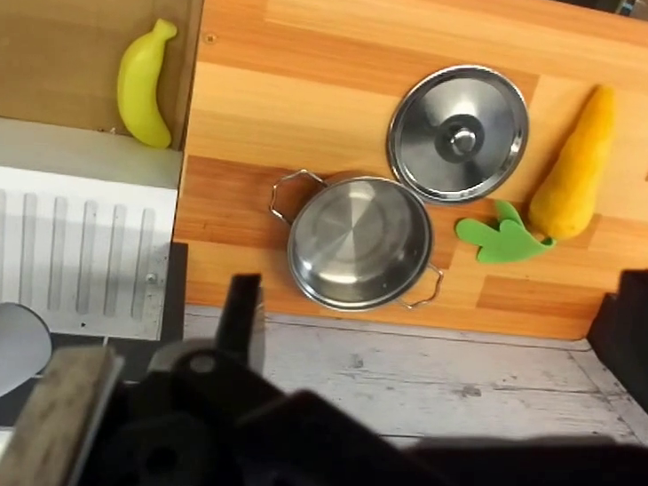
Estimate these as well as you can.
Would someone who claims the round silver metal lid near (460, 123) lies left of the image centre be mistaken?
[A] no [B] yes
B
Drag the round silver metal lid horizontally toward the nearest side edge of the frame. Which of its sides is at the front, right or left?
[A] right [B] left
A
